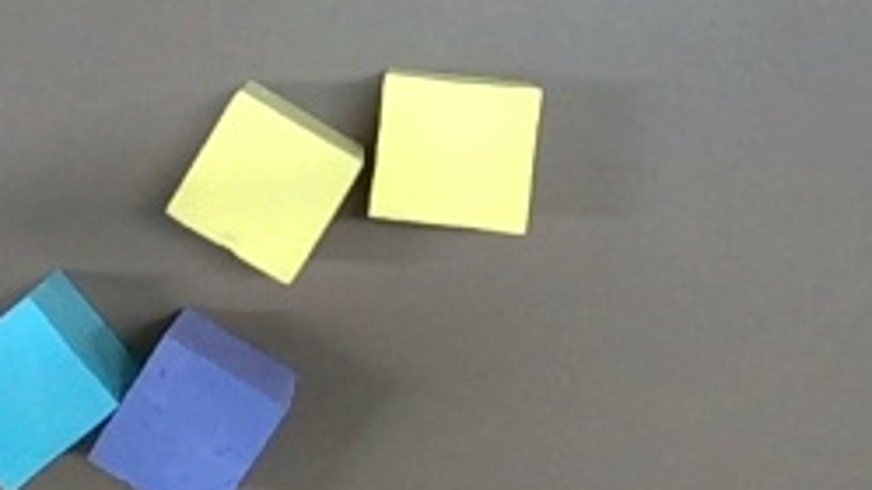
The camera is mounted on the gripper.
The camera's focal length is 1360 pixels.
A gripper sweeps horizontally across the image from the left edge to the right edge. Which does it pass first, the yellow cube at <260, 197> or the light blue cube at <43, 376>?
the light blue cube

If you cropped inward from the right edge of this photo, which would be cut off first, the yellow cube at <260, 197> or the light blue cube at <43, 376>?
the yellow cube

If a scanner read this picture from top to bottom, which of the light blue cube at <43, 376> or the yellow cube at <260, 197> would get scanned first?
the yellow cube

